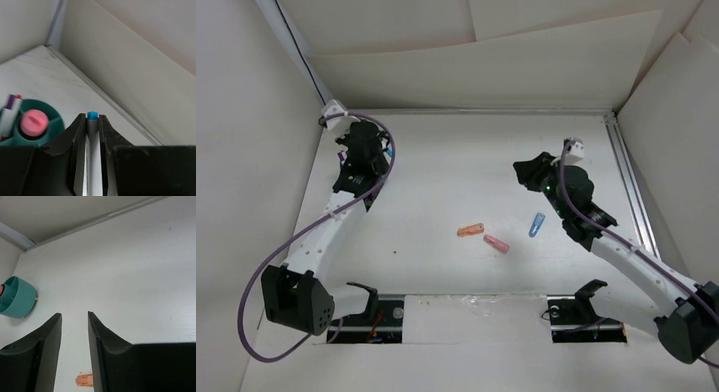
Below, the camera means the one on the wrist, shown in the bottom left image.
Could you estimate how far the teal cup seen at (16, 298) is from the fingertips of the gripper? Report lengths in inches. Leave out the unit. 17.0
